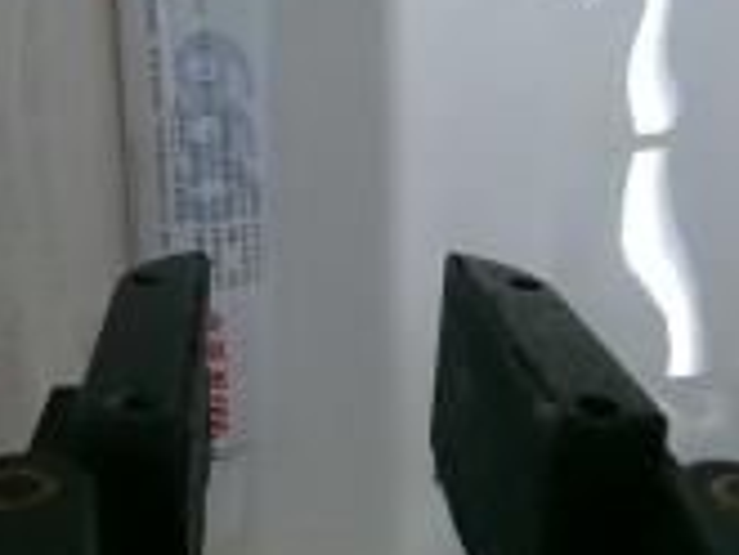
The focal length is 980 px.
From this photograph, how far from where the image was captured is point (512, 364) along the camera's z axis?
0.08 m

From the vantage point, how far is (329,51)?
0.586ft

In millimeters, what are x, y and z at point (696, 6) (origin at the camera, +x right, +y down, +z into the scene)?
(58, -49, 184)

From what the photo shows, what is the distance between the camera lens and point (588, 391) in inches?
3.09

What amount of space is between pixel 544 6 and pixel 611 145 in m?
0.03

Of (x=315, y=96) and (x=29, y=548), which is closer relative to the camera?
(x=29, y=548)

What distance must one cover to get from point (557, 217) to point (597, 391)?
113 millimetres

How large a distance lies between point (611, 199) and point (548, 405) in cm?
11.8

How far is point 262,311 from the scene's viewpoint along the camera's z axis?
0.18m

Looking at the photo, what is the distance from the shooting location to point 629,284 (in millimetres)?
192

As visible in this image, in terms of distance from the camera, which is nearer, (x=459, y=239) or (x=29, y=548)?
(x=29, y=548)

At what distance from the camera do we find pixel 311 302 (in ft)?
0.61

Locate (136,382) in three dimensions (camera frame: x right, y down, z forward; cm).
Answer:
(-1.9, 0.9, 7.7)

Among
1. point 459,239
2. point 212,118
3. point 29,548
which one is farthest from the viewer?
point 459,239

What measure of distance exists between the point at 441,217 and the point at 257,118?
39 mm

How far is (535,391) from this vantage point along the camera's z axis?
3.10 inches

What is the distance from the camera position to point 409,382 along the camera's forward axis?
19.1 centimetres

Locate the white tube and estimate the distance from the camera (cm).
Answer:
[185,127], 16.3 cm
